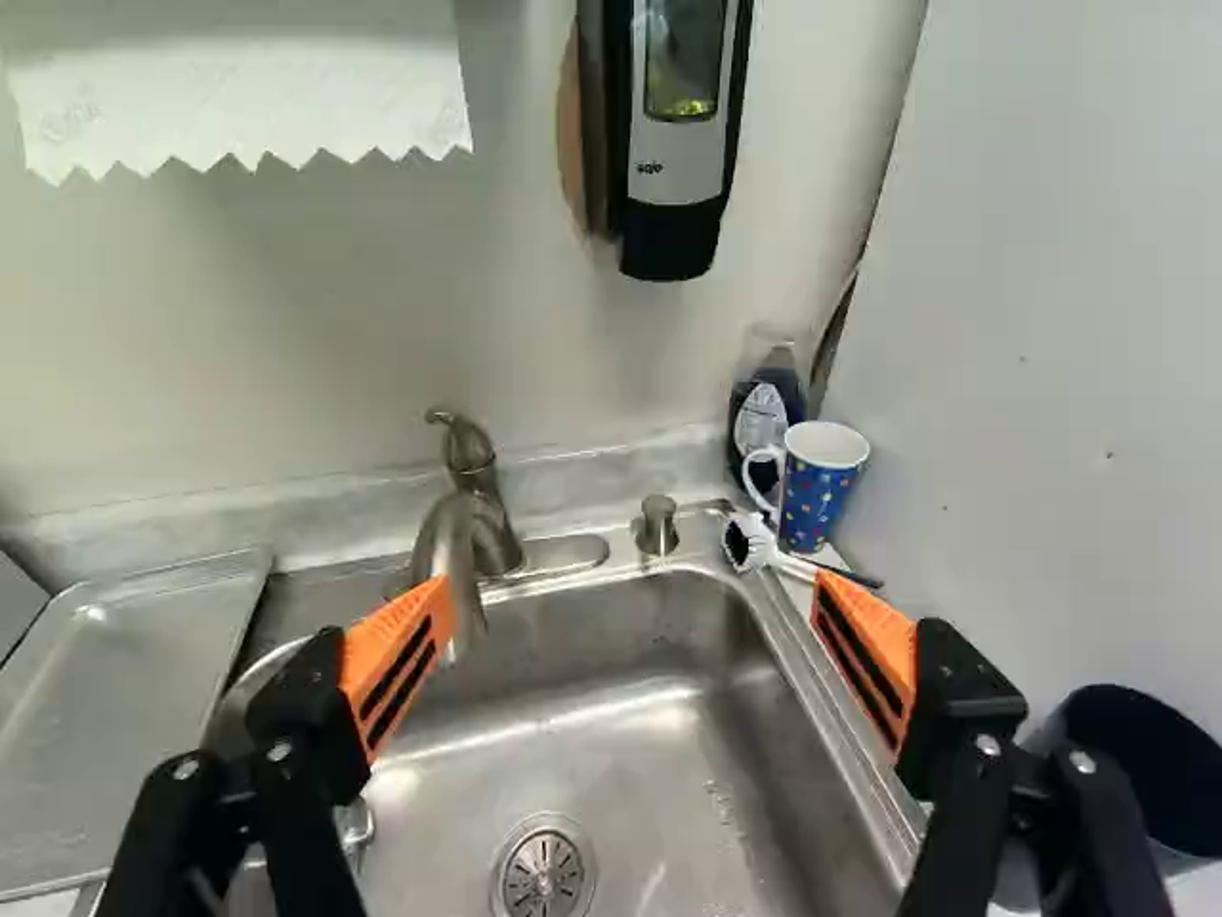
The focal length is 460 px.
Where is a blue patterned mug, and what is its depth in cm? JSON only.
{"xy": [816, 488], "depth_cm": 48.6}
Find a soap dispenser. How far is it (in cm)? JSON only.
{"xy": [678, 134], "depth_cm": 33.6}
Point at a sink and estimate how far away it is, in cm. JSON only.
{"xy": [659, 767], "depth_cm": 56.0}
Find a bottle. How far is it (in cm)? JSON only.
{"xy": [770, 405], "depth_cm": 52.3}
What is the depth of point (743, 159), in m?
0.434
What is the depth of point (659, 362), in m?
0.554
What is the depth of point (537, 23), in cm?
34.7
